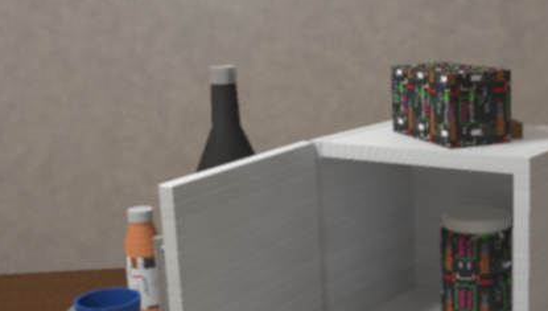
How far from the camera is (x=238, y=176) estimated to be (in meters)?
0.81

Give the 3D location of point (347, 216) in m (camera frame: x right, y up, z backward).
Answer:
(0.081, -0.066, -0.964)

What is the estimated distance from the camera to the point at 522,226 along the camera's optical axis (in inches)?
30.76

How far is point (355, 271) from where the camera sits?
98.3cm

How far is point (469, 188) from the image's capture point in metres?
1.01

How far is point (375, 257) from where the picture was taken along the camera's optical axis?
1.01 m

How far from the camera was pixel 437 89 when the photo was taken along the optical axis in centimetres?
84.4

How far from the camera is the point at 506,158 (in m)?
0.78

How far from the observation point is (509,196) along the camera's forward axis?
98.0 centimetres

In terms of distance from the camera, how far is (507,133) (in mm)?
844
